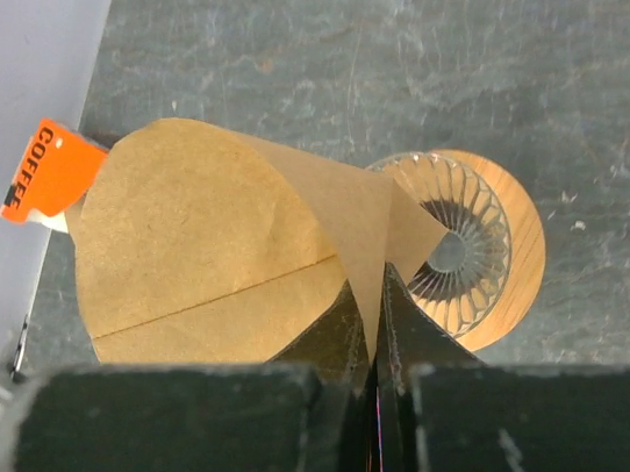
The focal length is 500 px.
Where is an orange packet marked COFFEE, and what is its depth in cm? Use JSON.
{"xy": [48, 170], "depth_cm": 55.6}
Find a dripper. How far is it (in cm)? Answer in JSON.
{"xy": [472, 248], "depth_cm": 29.2}
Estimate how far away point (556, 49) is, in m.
0.420
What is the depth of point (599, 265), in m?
0.394
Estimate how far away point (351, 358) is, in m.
0.080
